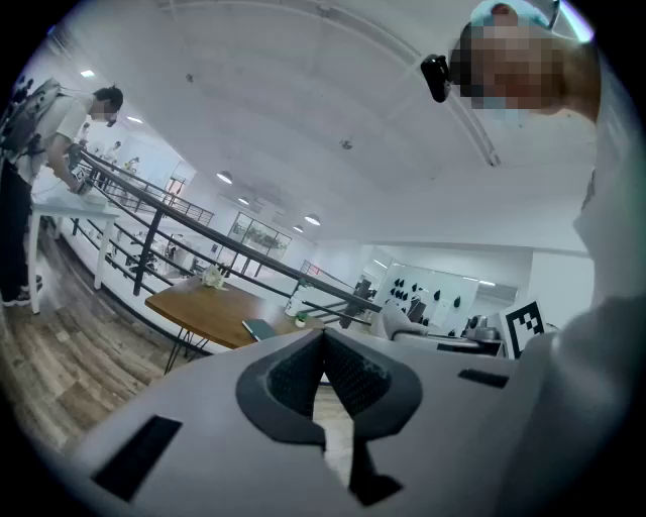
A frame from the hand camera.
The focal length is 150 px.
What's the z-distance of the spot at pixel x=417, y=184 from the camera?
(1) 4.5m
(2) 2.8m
2
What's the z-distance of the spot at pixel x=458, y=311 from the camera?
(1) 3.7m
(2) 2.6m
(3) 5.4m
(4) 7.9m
2
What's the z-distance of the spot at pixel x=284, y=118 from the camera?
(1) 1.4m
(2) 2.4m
2
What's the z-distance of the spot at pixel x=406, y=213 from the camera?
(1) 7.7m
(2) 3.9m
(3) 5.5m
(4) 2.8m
4
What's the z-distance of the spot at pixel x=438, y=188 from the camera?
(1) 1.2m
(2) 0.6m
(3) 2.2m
3
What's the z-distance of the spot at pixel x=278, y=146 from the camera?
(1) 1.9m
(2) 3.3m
2
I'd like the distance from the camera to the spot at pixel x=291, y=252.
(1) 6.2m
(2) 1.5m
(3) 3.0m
1
